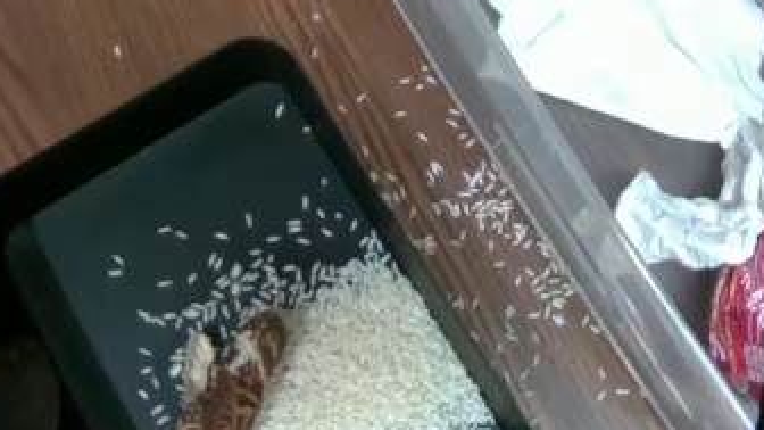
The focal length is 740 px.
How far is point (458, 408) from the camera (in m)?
0.357
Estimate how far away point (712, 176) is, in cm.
39.4
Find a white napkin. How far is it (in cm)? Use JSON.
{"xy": [633, 28], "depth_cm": 39.1}
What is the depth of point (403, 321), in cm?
36.6
